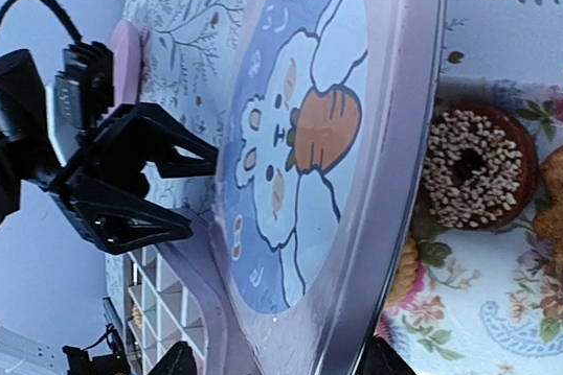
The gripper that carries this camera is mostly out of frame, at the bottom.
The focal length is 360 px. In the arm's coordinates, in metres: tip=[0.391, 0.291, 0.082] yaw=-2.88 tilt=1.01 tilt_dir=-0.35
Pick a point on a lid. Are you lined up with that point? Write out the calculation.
Lid: at (324, 147)
Where the gripper would land if it went straight down: (306, 346)
Error right in the image: about 0.002 m
Error up in the image: about 0.062 m
Image right, in the arm's axes = (cos(yaw), sin(yaw)) = (cos(-2.88), sin(-2.88)) = (-0.966, -0.259)
Image up, in the arm's axes = (-sin(yaw), cos(yaw)) = (0.259, -0.966)
Move = error right * image right + error up * image up = 0.002 * (-0.966, -0.259) + 0.062 * (0.259, -0.966) = (0.014, -0.060) m
Target = tip + move = (0.391, 0.291) + (0.014, -0.060) = (0.405, 0.231) m
Length of the move = sqrt(0.014^2 + (-0.060)^2) = 0.062 m
Lined up (within 0.02 m)? 0.062 >= 0.02, so no
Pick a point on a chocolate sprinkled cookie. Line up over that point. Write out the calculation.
Chocolate sprinkled cookie: at (479, 166)
Where the gripper would land if it went straight down: (306, 346)
Error right in the image: about 0.037 m
Error up in the image: about 0.054 m
Image right, in the arm's axes = (cos(yaw), sin(yaw)) = (cos(-2.88), sin(-2.88)) = (-0.966, -0.259)
Image up, in the arm's axes = (-sin(yaw), cos(yaw)) = (0.259, -0.966)
Move = error right * image right + error up * image up = 0.037 * (-0.966, -0.259) + 0.054 * (0.259, -0.966) = (-0.022, -0.062) m
Target = tip + move = (0.391, 0.291) + (-0.022, -0.062) = (0.369, 0.229) m
Length of the move = sqrt((-0.022)^2 + (-0.062)^2) = 0.066 m
Lined up before the move (within 0.02 m)? 0.066 >= 0.02, so no
